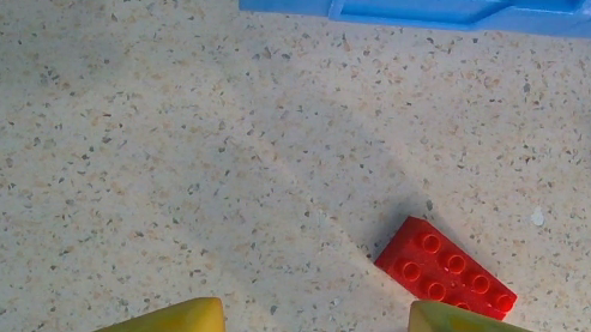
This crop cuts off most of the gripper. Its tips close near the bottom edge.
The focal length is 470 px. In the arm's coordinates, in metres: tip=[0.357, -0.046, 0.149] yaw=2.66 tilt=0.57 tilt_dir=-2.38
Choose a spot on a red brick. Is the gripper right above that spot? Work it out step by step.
Red brick: at (445, 269)
Going straight down, the gripper lands at: (261, 242)
Offset right in the picture ≈ 0.085 m
Offset up in the picture ≈ -0.012 m
Picture right, in the arm's axes = (cos(yaw), sin(yaw)) = (cos(2.66), sin(2.66)) = (-0.886, 0.463)
Picture up, in the arm's axes = (-sin(yaw), cos(yaw)) = (-0.463, -0.886)
Move = offset right × picture right + offset up × picture up = 0.085 × (-0.886, 0.463) + (-0.012) × (-0.463, -0.886) = (-0.070, 0.050) m
Goal = tip + move = (0.357, -0.046) + (-0.070, 0.050) = (0.287, 0.004) m
Length of the move = √((-0.070)² + 0.050²) = 0.086 m
Lined up (within 0.02 m)? 0.086 ≥ 0.02, so no
